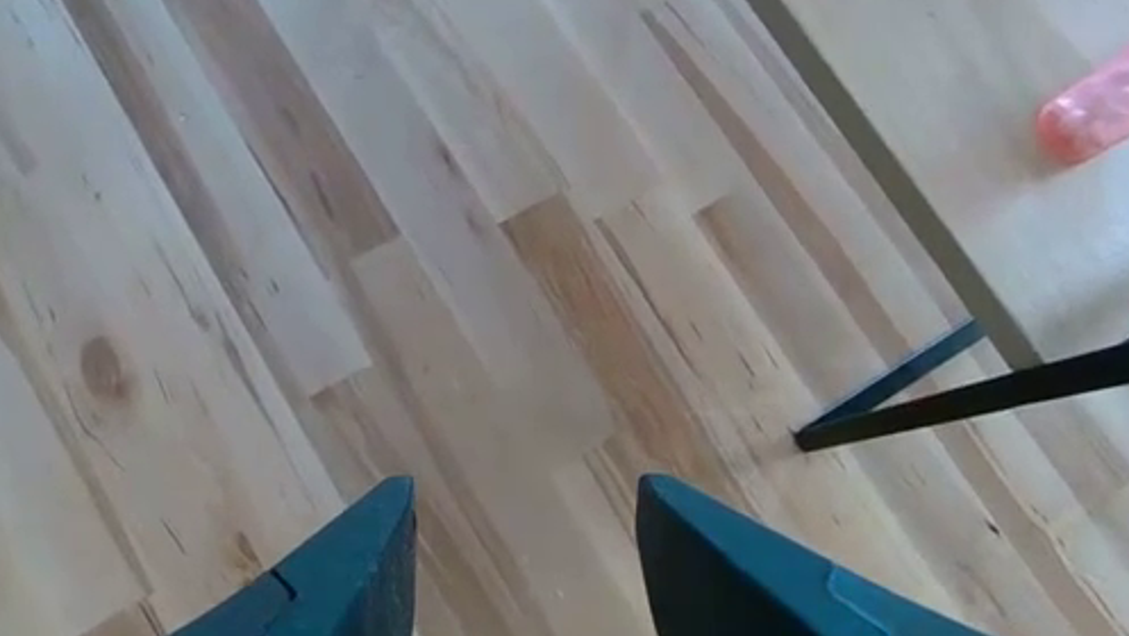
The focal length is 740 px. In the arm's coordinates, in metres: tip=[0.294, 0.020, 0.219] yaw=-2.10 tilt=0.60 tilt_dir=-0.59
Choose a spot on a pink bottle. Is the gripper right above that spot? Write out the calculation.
Pink bottle: at (1123, 96)
Going straight down, the gripper lands at: (470, 539)
Error right in the image ≈ 0.188 m
Error up in the image ≈ 0.127 m
Image right, in the arm's axes = (cos(yaw), sin(yaw)) = (cos(-2.10), sin(-2.10)) = (-0.505, -0.863)
Image up, in the arm's axes = (-sin(yaw), cos(yaw)) = (0.863, -0.505)
Move = error right × image right + error up × image up = 0.188 × (-0.505, -0.863) + 0.127 × (0.863, -0.505) = (0.015, -0.226) m
Goal = tip + move = (0.294, 0.020) + (0.015, -0.226) = (0.309, -0.206) m
Distance to move = √(0.015² + (-0.226)²) = 0.226 m
Lined up (within 0.02 m)? 0.226 ≥ 0.02, so no
